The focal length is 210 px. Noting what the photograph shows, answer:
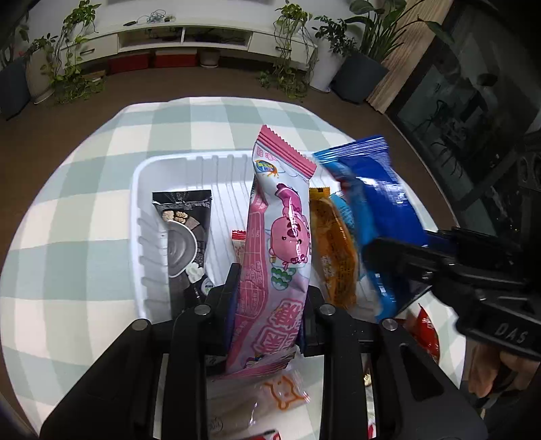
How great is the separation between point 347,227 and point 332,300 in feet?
0.227

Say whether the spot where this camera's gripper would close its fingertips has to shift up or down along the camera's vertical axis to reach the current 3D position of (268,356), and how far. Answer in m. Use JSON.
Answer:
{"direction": "down", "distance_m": 0.020}

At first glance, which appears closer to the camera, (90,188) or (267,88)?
(90,188)

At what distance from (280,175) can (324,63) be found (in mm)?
1882

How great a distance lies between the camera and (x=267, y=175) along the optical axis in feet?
0.277

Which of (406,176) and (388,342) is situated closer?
(388,342)

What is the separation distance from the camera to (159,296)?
0.124 metres

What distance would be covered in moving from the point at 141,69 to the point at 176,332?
73.21 inches

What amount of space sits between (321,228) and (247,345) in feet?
0.461

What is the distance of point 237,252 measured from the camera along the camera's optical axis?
0.176 metres

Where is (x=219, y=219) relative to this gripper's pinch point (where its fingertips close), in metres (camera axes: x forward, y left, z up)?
(0.061, 0.041, 0.033)

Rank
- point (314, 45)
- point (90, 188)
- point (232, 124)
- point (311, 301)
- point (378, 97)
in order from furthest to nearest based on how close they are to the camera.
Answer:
point (378, 97)
point (314, 45)
point (232, 124)
point (90, 188)
point (311, 301)

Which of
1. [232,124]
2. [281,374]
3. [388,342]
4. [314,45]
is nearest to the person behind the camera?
[388,342]

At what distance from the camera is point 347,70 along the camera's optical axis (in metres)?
1.445

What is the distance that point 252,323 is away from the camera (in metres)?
0.074

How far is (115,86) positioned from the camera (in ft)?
3.128

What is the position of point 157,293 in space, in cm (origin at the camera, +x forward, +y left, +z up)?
(12.3, 7.4, -5.2)

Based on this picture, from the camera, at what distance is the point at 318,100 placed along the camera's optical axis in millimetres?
1499

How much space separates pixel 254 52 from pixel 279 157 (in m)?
1.627

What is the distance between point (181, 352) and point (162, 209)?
0.401 feet

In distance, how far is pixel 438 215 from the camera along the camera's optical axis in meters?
1.312

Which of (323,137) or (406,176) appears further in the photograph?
(406,176)

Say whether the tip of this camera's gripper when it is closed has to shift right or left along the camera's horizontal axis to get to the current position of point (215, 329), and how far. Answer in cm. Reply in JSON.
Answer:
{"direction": "left", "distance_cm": 1.8}

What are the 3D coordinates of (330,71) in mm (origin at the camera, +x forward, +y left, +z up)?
(1437, -579, 1273)

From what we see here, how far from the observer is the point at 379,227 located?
0.103 metres

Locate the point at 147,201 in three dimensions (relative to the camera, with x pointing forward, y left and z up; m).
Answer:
(0.159, 0.100, 0.013)

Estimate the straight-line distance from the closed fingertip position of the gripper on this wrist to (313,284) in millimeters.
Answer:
79
